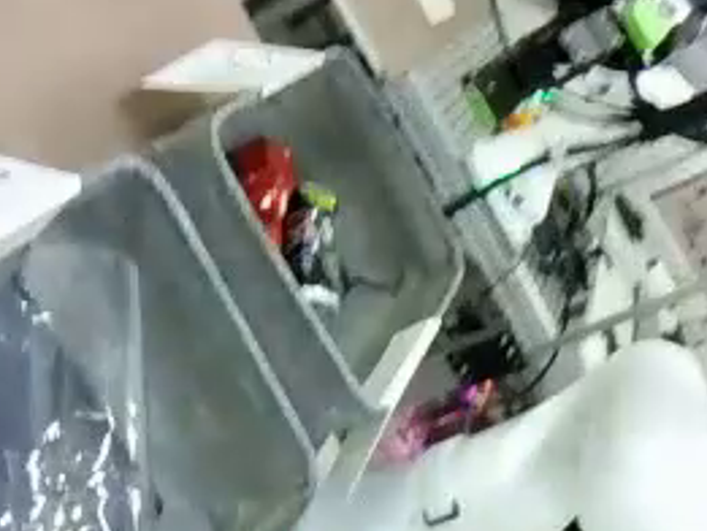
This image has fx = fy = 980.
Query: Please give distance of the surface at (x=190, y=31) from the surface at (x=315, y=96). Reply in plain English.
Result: The actual distance between the surface at (x=190, y=31) and the surface at (x=315, y=96) is close to 12.0 centimeters.
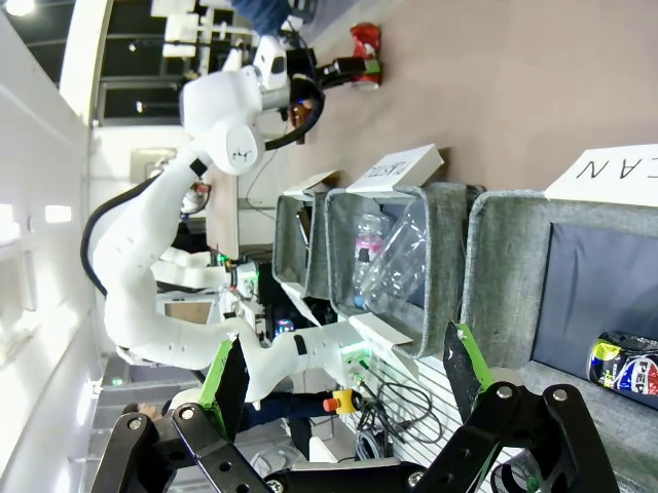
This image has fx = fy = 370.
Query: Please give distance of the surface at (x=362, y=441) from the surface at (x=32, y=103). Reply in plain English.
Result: The actual distance between the surface at (x=362, y=441) and the surface at (x=32, y=103) is close to 375.0 centimeters.
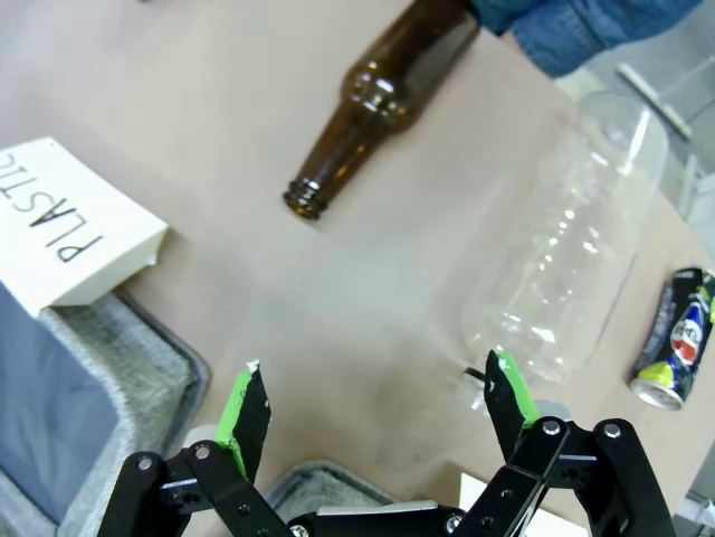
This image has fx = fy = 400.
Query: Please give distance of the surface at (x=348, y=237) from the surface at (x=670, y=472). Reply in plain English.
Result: The actual distance between the surface at (x=348, y=237) and the surface at (x=670, y=472) is close to 37.0 centimeters.
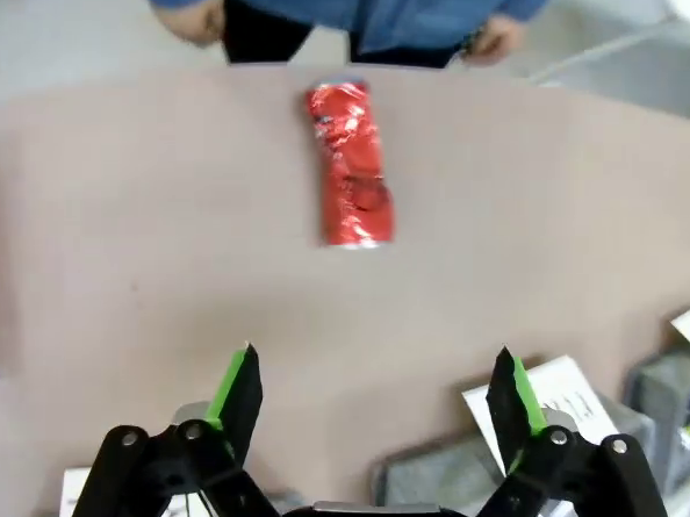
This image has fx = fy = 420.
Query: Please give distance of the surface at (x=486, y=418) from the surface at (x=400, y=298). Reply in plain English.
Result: The actual distance between the surface at (x=486, y=418) and the surface at (x=400, y=298) is close to 12.6 centimeters.
